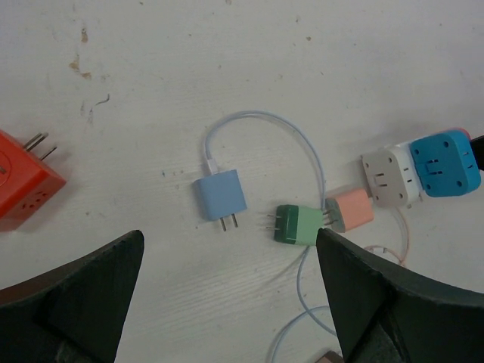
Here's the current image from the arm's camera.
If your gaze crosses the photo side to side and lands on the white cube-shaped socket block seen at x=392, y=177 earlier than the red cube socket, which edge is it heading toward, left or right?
left
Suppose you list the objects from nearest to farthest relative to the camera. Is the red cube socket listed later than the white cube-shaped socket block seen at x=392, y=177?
no
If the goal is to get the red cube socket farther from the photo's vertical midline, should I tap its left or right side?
right
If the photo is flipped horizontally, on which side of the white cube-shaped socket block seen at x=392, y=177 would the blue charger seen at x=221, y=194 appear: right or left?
right
